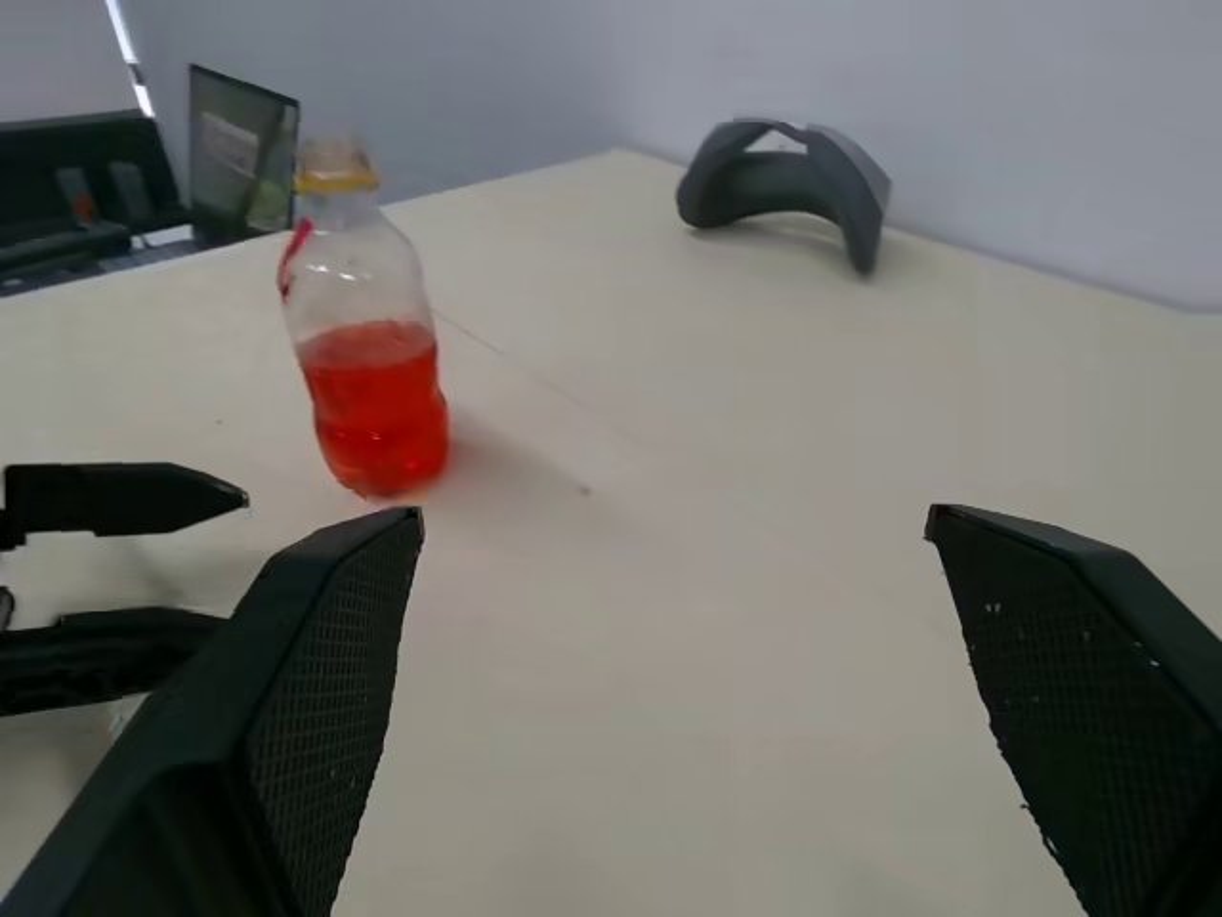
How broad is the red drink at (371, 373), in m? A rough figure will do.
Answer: Approximately 0.06 meters.
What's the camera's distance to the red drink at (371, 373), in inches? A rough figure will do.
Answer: The depth is 13 inches.
